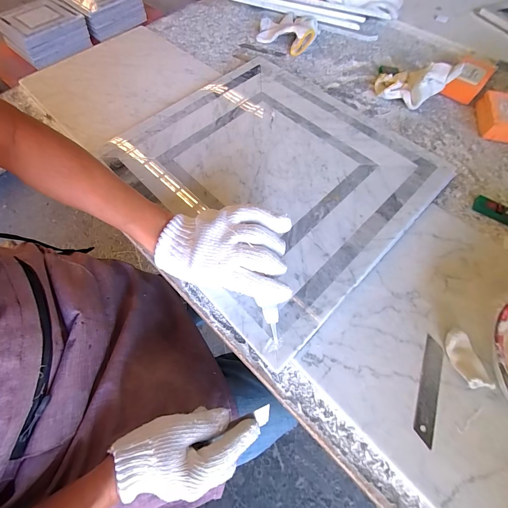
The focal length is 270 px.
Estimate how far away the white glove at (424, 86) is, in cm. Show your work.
Edges: (373, 87), (463, 68)
Physical span ≈ 16.3 cm
Span in pixels = √((463 − 373)² + (87 − 68)²) = 92 px
Depth = focal length × physical span ÷ span in pixels = 270 × 16.3 ÷ 92 = 47.8 cm
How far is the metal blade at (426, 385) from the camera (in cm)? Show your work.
Edges: (435, 339), (422, 441)
Physical span ≈ 10.6 cm
Span in pixels = √((435 − 422)² + (441 − 339)²) = 103 px
Depth = focal length × physical span ÷ span in pixels = 270 × 10.6 ÷ 103 = 27.8 cm
